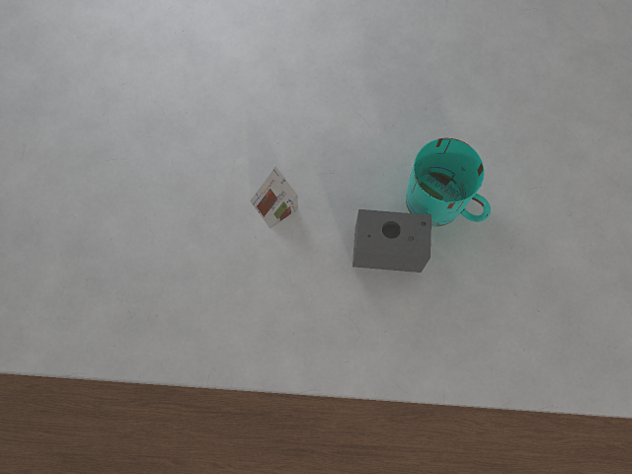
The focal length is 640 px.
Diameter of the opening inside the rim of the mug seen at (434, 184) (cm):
9
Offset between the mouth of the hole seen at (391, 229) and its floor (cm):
2
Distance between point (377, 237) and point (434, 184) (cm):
16
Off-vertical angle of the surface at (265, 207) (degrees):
40
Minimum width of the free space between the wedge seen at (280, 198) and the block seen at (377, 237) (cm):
9
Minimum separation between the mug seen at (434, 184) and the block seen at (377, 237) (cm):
1
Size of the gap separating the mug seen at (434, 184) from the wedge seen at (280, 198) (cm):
16
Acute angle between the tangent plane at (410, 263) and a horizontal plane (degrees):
90
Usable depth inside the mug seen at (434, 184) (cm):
11
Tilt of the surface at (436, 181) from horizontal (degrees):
0
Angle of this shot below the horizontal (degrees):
72
